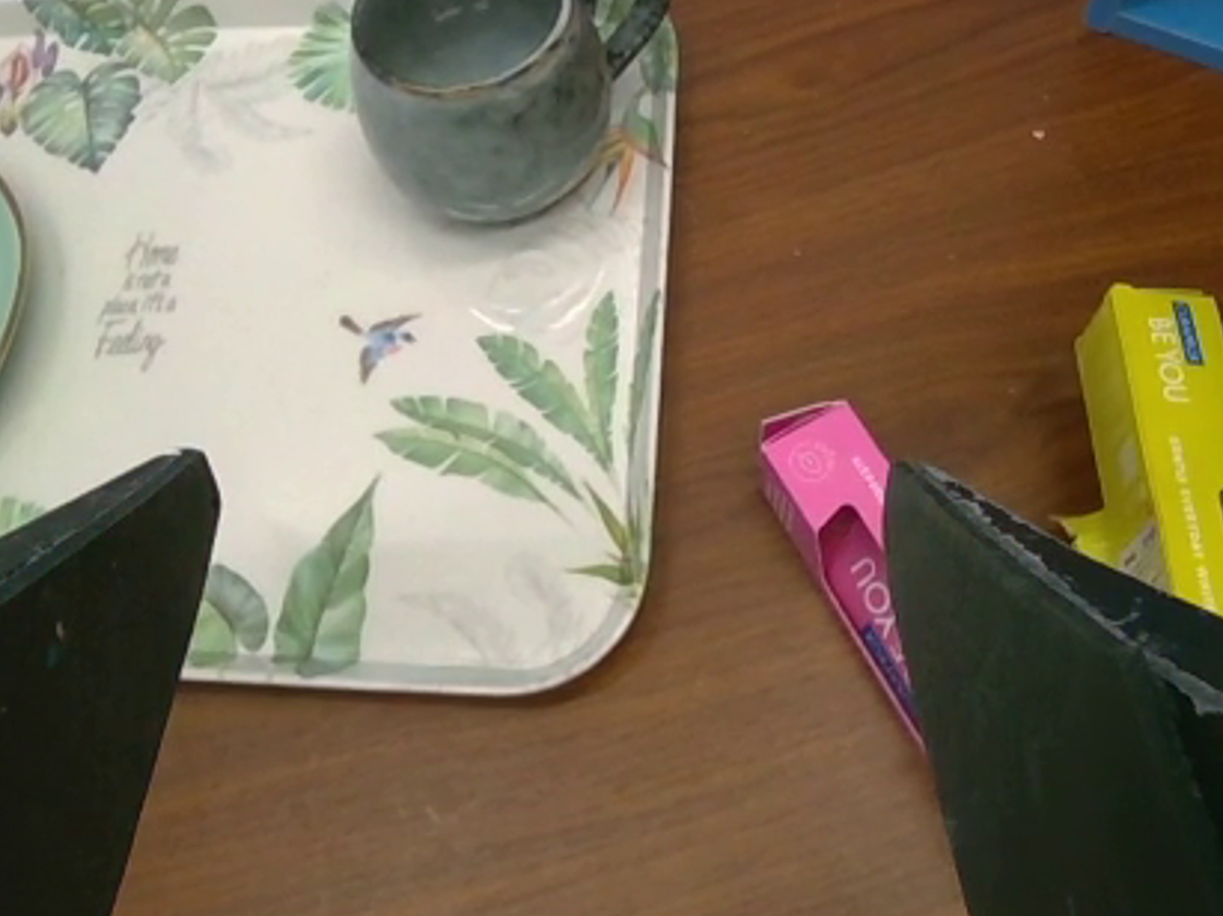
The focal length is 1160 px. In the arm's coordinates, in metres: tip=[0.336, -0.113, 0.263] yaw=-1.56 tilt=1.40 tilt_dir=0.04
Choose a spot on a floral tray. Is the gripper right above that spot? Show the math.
Floral tray: at (233, 319)
Spot straight below the gripper: (684, 799)
Gap right in the image ≈ -0.170 m
Gap up in the image ≈ 0.177 m
Image right, in the arm's axes = (cos(yaw), sin(yaw)) = (cos(-1.56), sin(-1.56)) = (0.011, -1.000)
Image up, in the arm's axes = (-sin(yaw), cos(yaw)) = (1.000, 0.011)
Move = gap right * image right + gap up * image up = -0.170 * (0.011, -1.000) + 0.177 * (1.000, 0.011) = (0.175, 0.172) m
Goal = tip + move = (0.336, -0.113) + (0.175, 0.172) = (0.511, 0.059) m
Distance to move = sqrt(0.175^2 + 0.172^2) = 0.245 m
Lined up (within 0.02 m)? 0.245 >= 0.02, so no
